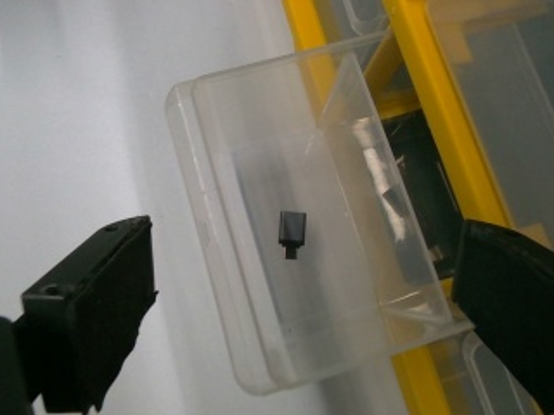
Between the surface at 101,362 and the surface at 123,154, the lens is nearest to the surface at 101,362.
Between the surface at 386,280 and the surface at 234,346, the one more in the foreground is the surface at 234,346.
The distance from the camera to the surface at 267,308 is 0.229 m.
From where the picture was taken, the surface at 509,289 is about 0.079 m away.
